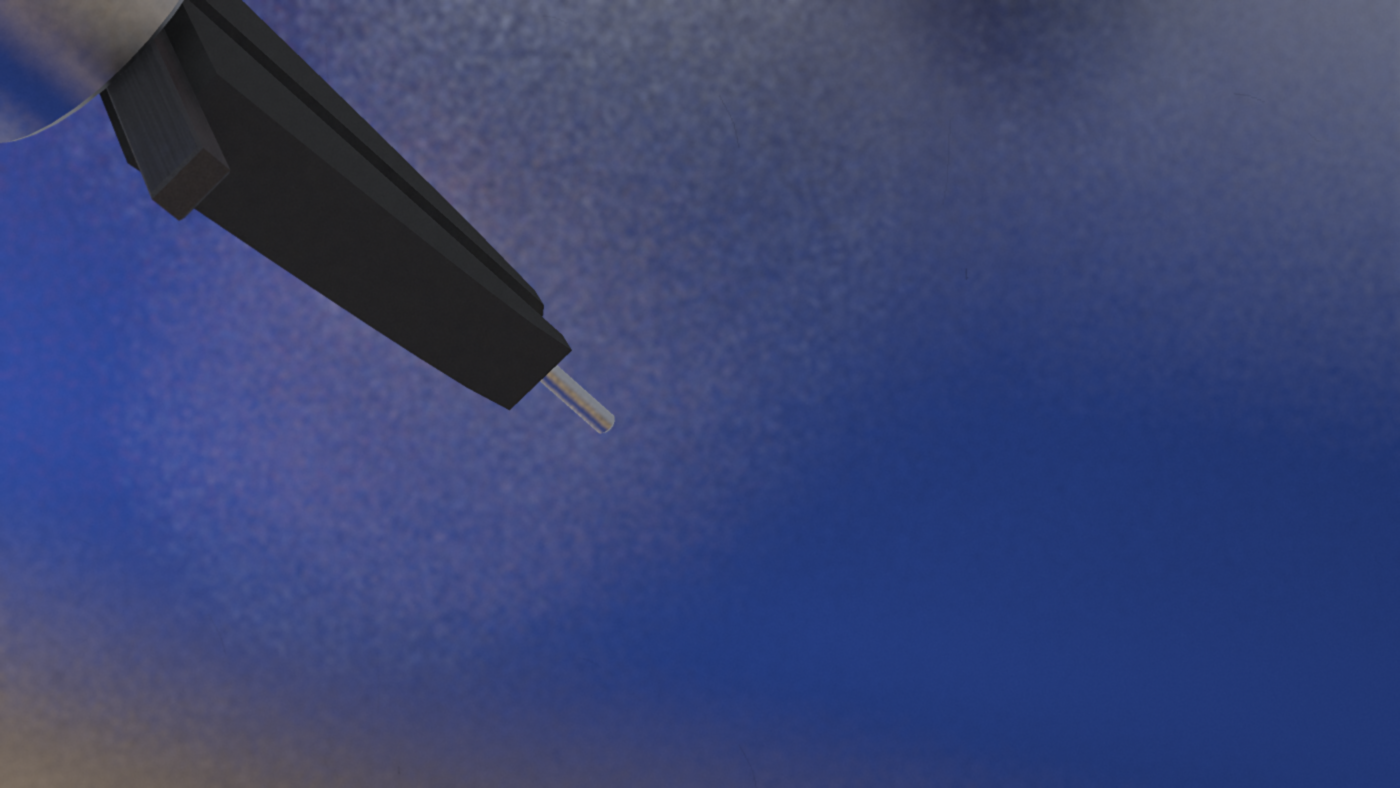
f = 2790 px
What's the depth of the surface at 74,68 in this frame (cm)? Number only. 39.1
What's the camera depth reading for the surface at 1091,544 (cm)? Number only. 57.2
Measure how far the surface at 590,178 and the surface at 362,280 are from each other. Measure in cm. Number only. 18.1
